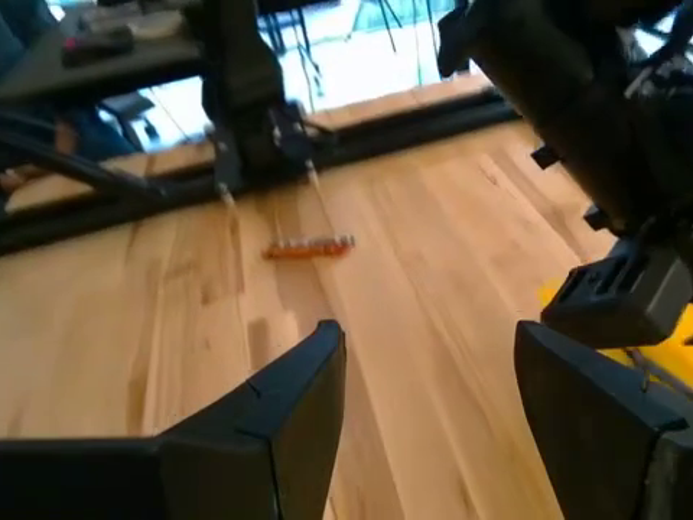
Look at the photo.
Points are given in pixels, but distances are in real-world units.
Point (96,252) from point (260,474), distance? Roughly 0.584 meters.
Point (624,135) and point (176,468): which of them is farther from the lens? Point (624,135).
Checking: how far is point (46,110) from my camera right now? Roughly 0.879 meters.
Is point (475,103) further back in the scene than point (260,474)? Yes.
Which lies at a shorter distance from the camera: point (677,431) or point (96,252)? Point (677,431).
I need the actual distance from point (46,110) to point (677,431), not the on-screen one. Roughly 1.042 meters.
